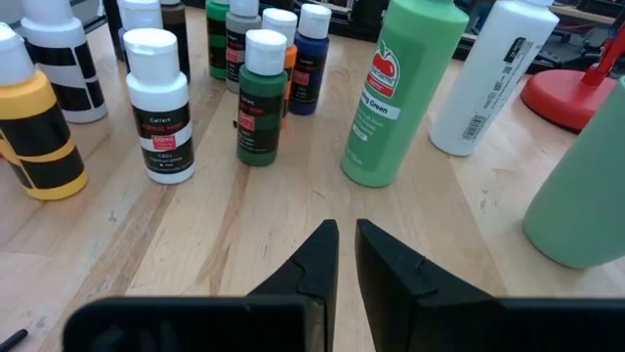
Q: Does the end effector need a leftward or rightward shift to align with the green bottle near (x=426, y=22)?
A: right
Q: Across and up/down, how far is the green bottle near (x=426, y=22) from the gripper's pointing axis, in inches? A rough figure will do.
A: 2 right, 3 up
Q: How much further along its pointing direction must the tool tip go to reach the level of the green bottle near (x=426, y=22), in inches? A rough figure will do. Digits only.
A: 4
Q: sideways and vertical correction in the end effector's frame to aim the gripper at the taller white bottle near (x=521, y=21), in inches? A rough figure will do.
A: 6 right, 3 up
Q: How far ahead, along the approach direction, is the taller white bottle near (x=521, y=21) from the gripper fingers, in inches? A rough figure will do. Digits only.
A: 7
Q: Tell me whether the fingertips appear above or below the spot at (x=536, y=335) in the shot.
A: above
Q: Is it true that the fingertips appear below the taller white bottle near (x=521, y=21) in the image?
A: yes
